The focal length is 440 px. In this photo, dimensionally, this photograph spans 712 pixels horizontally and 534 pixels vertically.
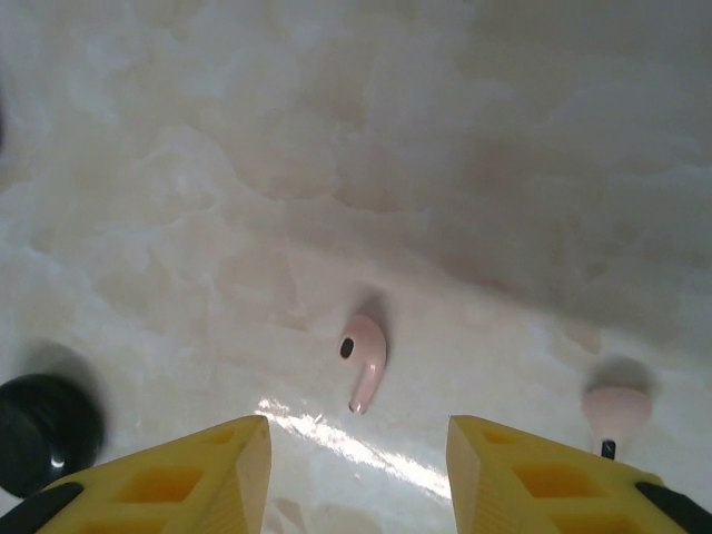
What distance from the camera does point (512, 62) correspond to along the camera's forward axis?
11.5 cm

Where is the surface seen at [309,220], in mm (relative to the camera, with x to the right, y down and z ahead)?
(-15, -16, 138)

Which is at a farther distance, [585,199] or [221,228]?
[221,228]

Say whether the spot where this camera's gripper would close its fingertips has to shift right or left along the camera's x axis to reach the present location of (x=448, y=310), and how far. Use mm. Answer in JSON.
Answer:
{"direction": "right", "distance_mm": 27}

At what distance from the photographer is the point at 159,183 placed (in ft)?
0.494

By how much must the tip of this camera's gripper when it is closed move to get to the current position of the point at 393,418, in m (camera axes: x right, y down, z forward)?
(0.011, 0.012, 0.047)

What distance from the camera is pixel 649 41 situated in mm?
106

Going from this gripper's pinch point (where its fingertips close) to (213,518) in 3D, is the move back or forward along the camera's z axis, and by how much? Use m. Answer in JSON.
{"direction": "back", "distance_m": 0.032}

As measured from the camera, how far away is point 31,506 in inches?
2.36

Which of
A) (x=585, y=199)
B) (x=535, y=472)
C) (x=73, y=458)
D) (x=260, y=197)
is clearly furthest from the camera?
(x=73, y=458)

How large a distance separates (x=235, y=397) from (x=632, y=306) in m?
0.129

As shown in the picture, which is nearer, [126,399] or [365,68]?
[365,68]

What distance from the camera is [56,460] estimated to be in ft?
0.530

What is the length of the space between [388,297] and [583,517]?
0.272 feet

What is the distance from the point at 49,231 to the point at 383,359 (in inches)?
5.43

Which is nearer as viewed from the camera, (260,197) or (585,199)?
(585,199)

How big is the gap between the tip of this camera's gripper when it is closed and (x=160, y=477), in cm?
3.9

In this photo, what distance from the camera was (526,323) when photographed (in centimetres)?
12.4

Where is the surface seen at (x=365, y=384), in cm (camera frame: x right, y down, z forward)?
(0.3, 3.6, 13.9)

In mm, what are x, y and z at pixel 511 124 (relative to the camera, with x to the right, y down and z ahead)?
(42, -40, 118)

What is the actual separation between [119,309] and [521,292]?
14.2cm

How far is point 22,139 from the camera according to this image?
0.164 meters

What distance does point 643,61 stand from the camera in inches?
4.22

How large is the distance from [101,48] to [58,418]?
135 mm

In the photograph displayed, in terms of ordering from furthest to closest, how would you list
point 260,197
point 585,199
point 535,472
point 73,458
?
1. point 73,458
2. point 260,197
3. point 585,199
4. point 535,472

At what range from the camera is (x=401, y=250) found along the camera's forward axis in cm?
13.1

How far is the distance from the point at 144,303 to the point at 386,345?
91 mm
